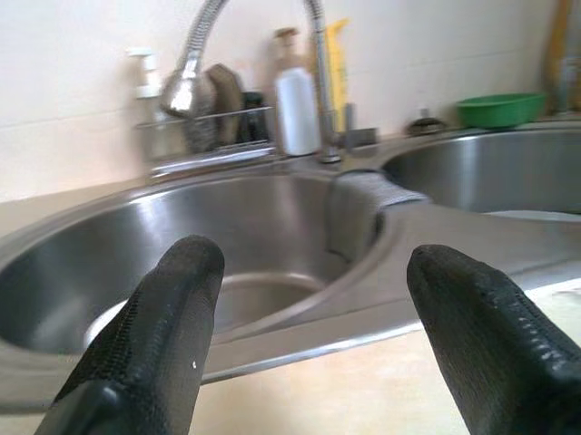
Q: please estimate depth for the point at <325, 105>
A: 51.9 cm
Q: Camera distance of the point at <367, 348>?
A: 16.8 cm
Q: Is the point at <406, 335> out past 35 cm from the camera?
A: no
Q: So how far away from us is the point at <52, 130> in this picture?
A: 55.4 cm
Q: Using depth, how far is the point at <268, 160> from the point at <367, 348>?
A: 44.0 cm
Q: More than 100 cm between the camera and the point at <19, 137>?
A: no
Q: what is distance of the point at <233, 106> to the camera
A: 53.0 cm
